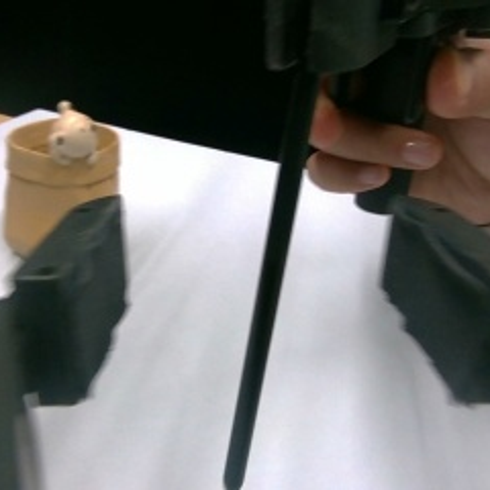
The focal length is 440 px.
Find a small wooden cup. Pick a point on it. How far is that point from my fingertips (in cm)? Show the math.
Where the fingertips would meet: pixel (264, 253), depth ≈ 11.2 cm
Small wooden cup: pixel (47, 188), depth ≈ 27.4 cm
Forward = object depth - fingertip depth = 27.4 - 11.2 = 16.2 cm
Right of the fingertips ≈ -11.9 cm
Down from the fingertips ≈ -3.7 cm
Straight-line distance = √(forward² + right² + down²) = √(16.2² + (-11.9)² + (-3.7)²) = 20.4 cm
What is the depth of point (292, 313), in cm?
29.9
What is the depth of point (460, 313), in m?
0.08
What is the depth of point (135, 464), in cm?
19.5
